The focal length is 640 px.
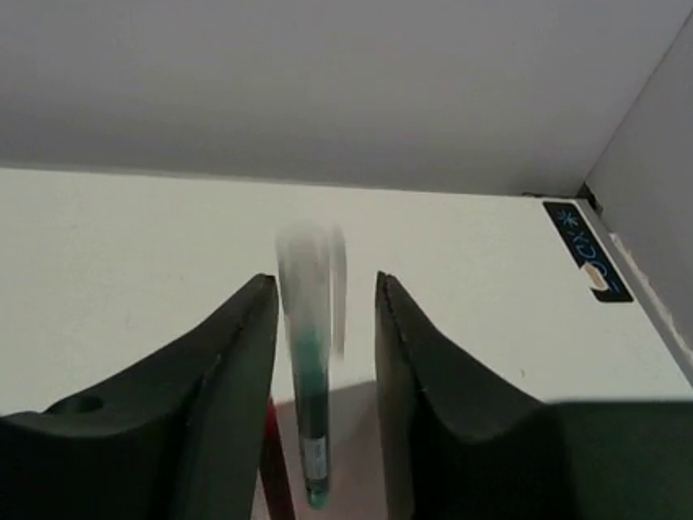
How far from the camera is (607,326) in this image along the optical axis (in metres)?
0.466

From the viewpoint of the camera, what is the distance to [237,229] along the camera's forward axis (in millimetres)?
440

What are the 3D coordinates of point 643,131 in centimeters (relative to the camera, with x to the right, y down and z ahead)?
(25.3, -11.0, 53.4)

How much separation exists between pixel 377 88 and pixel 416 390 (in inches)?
17.10

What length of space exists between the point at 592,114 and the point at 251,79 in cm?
30.0

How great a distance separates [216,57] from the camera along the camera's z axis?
0.447 metres

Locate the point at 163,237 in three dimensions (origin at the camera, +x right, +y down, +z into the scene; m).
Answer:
(-0.119, -0.015, 0.417)

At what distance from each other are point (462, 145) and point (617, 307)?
0.184 meters

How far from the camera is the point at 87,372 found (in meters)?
0.341

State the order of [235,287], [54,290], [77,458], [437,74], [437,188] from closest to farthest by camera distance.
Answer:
[77,458] → [54,290] → [235,287] → [437,74] → [437,188]

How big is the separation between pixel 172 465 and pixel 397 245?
0.409 m

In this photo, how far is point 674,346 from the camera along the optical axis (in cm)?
47.2

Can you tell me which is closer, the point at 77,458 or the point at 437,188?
the point at 77,458

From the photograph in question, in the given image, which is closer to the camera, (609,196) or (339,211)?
(339,211)

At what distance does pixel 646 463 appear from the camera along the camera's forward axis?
33mm

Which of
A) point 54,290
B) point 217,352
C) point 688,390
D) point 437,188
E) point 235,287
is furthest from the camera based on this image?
point 437,188

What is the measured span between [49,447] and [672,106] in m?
0.555

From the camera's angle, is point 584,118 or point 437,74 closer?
point 437,74

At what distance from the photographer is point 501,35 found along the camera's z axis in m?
0.476

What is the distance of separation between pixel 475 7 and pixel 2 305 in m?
0.367

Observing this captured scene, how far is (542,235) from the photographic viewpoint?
20.46 inches

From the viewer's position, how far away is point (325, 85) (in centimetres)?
48.1

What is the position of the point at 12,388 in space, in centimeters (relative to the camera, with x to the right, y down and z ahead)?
(-16.8, 6.4, 32.4)
